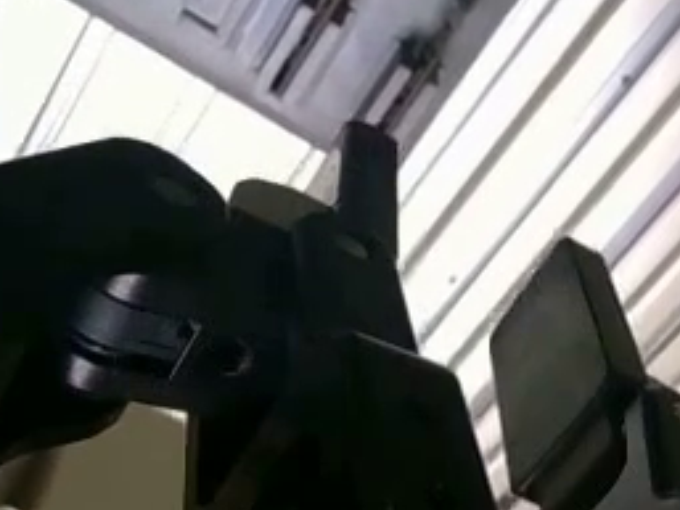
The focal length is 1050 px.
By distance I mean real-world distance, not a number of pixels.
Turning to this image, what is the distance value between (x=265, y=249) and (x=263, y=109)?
255 millimetres

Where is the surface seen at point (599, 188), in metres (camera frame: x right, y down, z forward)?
(0.094, -0.024, 0.374)

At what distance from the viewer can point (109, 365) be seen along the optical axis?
3.86 inches

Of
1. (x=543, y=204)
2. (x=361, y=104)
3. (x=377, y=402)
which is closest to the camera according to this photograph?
(x=377, y=402)

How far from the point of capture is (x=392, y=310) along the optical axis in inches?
4.24

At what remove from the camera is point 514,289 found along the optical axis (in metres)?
0.397

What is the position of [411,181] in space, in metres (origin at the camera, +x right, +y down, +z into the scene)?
(0.026, -0.027, 0.379)

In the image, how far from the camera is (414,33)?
34.3 centimetres

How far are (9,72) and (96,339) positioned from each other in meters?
0.300

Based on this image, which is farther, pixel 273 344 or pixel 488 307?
pixel 488 307

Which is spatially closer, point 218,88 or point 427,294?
point 218,88

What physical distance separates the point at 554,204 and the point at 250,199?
269mm

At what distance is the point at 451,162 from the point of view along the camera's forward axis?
37.4cm

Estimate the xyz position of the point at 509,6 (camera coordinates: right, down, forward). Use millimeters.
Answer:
(55, -81, 338)

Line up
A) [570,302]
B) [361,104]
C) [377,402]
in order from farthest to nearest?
[361,104]
[570,302]
[377,402]

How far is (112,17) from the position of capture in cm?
35.1

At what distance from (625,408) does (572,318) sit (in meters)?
0.020

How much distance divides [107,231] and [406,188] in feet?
0.941

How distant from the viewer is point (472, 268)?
39.4 cm

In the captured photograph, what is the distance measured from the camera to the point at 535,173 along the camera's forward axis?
0.374 m

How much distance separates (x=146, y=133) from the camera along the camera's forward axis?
0.378m

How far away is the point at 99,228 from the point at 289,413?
24 millimetres
